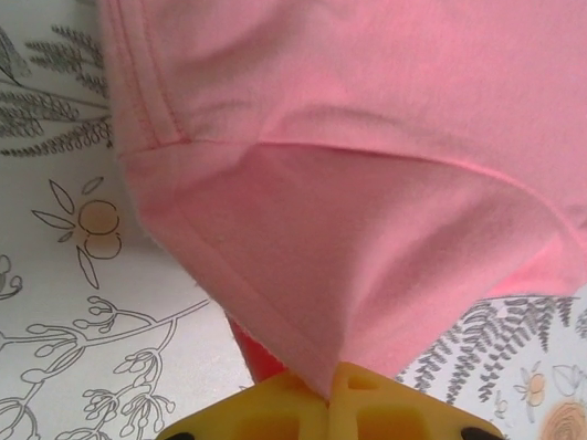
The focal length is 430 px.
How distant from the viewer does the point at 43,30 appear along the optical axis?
11.9cm

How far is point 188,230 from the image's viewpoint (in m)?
0.12

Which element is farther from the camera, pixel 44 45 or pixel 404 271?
pixel 404 271

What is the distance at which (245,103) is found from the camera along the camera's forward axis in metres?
0.13

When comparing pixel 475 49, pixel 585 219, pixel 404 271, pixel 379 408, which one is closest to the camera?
pixel 379 408

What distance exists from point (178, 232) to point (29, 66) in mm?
59

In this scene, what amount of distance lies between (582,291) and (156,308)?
0.21 metres

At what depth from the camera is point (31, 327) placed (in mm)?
123

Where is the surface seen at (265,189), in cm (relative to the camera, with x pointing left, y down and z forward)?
(0.8, -0.9, 13.0)

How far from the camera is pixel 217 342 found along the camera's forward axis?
143 millimetres

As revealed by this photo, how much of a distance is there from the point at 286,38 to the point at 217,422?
0.382 ft

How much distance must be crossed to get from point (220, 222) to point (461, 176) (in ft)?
0.34

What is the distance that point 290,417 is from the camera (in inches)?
2.80

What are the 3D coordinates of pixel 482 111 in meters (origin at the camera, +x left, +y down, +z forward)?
(-0.080, -0.046, 0.178)

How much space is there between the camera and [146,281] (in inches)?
5.25

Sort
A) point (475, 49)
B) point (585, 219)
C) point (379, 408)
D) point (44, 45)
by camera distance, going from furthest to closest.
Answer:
point (585, 219) > point (475, 49) > point (44, 45) > point (379, 408)

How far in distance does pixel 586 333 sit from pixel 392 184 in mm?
158

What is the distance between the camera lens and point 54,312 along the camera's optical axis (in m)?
0.12

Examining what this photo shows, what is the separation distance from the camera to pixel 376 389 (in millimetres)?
77

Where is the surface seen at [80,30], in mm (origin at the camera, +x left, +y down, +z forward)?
(59, -52, 122)

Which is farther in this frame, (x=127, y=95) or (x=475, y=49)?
(x=475, y=49)

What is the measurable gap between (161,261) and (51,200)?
34mm

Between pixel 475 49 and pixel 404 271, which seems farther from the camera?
pixel 475 49
